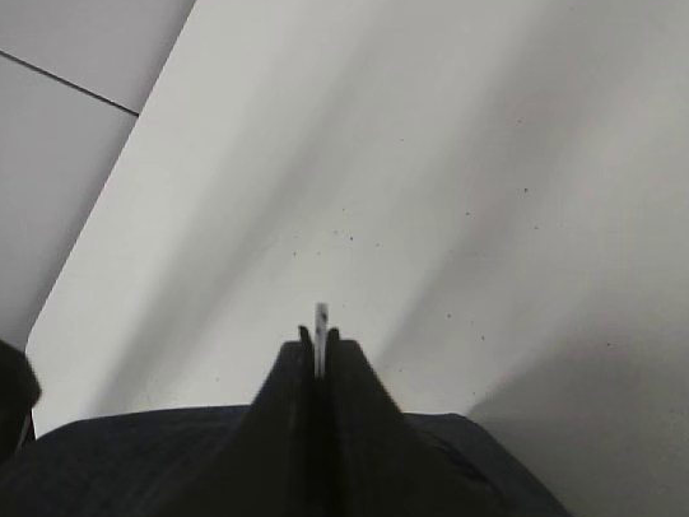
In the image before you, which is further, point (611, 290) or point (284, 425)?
point (611, 290)

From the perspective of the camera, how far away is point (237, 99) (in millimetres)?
531

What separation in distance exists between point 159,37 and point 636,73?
23.02 inches

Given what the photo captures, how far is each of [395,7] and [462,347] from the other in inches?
9.01

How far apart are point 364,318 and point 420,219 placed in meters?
0.06

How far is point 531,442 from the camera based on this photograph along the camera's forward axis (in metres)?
0.24

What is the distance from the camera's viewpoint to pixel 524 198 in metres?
0.28

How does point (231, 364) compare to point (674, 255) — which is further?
point (231, 364)

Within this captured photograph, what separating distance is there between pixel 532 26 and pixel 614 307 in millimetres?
147

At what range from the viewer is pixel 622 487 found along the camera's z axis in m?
0.21

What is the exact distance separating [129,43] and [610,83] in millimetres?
582

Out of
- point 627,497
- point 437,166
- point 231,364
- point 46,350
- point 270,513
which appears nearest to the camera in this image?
point 270,513

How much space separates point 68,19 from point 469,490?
0.72m

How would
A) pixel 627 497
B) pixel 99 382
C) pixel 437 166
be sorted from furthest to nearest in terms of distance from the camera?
pixel 99 382
pixel 437 166
pixel 627 497

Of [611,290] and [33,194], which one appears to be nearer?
[611,290]

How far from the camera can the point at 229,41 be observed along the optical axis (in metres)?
0.58

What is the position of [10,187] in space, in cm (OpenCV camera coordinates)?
(-38.9, -8.3, 72.1)

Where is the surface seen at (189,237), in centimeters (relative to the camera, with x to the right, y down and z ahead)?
(-13.1, -1.8, 52.3)

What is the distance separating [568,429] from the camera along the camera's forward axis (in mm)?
234

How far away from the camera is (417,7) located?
0.38 metres

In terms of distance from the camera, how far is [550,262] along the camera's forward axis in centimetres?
25.9

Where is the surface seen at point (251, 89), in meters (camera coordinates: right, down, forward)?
(-0.077, -0.140, 0.516)

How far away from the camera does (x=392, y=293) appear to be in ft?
1.06
